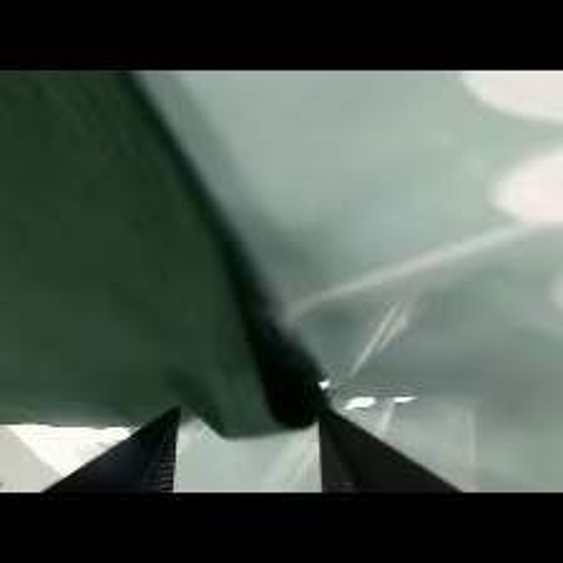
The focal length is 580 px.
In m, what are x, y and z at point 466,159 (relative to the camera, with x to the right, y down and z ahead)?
(0.044, -0.031, 0.116)

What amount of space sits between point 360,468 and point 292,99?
0.092 meters

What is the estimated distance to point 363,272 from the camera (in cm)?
14.7

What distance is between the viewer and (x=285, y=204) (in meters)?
0.147

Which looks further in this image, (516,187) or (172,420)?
(172,420)

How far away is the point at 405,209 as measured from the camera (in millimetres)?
130

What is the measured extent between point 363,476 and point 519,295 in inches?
2.26

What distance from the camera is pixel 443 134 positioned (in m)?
0.115

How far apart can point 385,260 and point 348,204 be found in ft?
0.055

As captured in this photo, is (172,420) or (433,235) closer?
(433,235)

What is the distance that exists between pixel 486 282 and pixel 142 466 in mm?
93

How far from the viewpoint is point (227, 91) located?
135mm

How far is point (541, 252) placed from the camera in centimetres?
11.9

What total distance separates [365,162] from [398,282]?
0.106ft

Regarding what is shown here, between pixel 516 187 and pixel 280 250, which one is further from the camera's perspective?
pixel 280 250

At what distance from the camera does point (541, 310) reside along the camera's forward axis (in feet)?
0.417

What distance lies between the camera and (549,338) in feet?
0.427

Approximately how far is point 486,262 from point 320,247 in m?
0.041

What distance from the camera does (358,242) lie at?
0.142 meters

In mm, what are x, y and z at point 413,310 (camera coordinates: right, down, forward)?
(43, -1, 146)

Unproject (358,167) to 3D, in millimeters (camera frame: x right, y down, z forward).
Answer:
(26, -33, 129)
